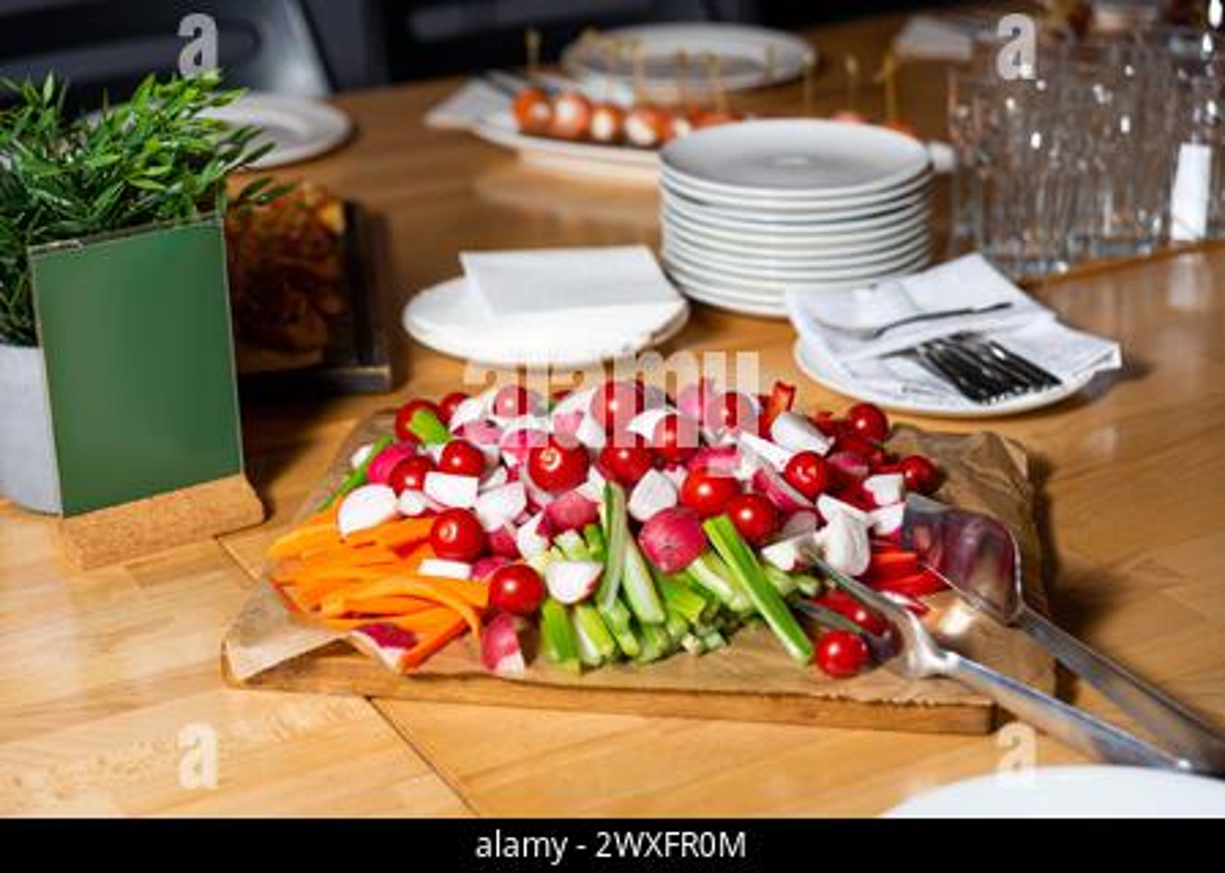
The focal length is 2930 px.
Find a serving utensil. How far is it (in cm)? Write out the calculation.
Pixel: (991, 683)
Opposite edges: (811, 557), (1190, 767)
Span in the image = sqrt((1190 - 811)**2 + (767 - 557)**2) = 433 px
Real span ~ 21.3 cm
Depth = focal length * real span / span in the image = 2930 * 21.3 / 433 = 144.1 cm
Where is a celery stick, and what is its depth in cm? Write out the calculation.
Pixel: (759, 587)
Opposite edges: (710, 519), (808, 661)
Span in the image = sqrt((808 - 710)**2 + (661 - 519)**2) = 173 px
Real span ~ 8.8 cm
Depth = focal length * real span / span in the image = 2930 * 8.8 / 173 = 149.0 cm
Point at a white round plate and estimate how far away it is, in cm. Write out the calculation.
Pixel: (942, 405)
Opposite edges: (806, 375), (1081, 388)
Span in the image = sqrt((1081 - 806)**2 + (388 - 375)**2) = 275 px
Real span ~ 16.9 cm
Depth = focal length * real span / span in the image = 2930 * 16.9 / 275 = 180.1 cm
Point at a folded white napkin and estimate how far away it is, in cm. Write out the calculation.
Pixel: (934, 298)
Opposite edges: (798, 328), (1117, 345)
Span in the image = sqrt((1117 - 798)**2 + (345 - 328)**2) = 319 px
Real span ~ 20.6 cm
Depth = focal length * real span / span in the image = 2930 * 20.6 / 319 = 189.2 cm
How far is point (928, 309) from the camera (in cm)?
192.3
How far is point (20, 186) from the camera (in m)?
1.625
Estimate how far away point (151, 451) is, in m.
1.646
